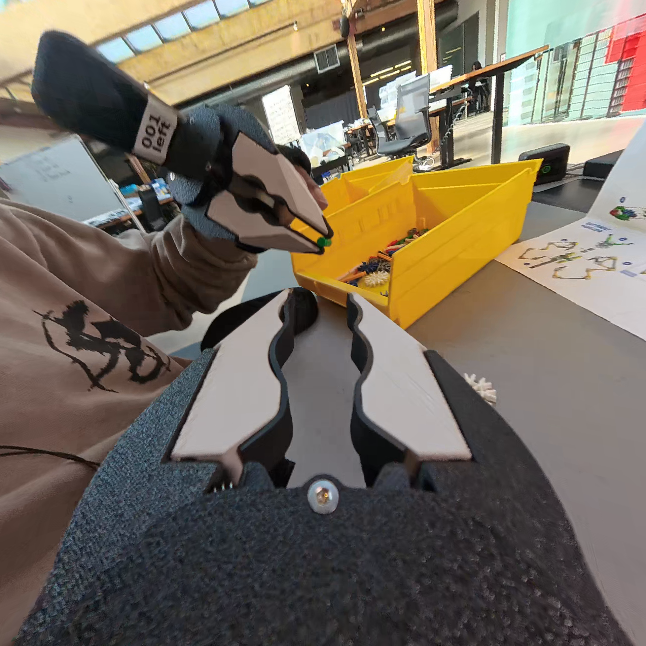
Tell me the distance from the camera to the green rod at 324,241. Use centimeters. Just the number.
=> 17.4
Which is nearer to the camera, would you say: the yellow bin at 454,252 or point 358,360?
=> point 358,360
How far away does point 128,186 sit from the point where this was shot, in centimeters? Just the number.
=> 470.8
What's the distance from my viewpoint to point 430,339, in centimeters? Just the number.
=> 29.4
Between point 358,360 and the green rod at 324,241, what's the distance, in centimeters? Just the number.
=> 9.5
